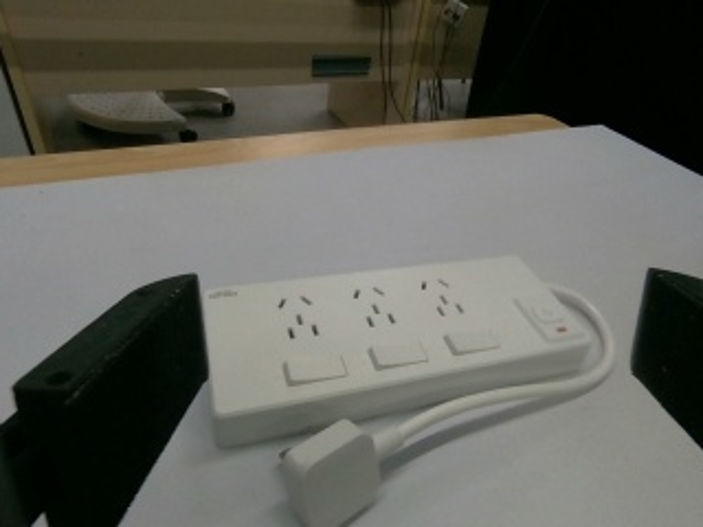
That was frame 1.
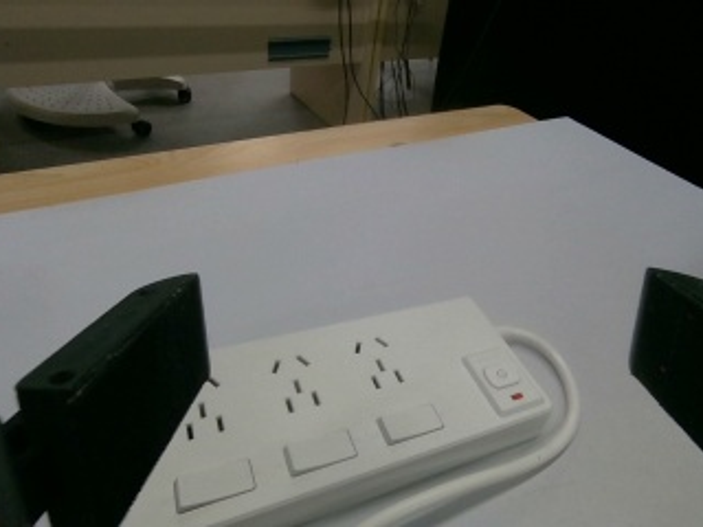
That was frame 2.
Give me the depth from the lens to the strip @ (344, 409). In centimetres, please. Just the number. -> 22.3
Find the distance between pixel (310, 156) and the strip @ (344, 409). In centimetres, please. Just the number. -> 33.0
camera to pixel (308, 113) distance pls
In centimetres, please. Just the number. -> 197.6
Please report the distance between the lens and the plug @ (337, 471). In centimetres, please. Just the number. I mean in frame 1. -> 18.9
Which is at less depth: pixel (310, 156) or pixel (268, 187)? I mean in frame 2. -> pixel (268, 187)
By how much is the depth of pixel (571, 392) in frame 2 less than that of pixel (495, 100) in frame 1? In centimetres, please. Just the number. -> 135.8
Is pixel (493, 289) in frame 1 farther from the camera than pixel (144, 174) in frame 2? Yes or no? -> No
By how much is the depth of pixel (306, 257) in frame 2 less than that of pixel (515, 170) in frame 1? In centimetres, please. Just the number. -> 16.5
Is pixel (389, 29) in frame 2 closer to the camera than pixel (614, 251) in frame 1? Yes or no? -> No
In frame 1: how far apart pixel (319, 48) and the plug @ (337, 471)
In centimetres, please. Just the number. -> 152.5
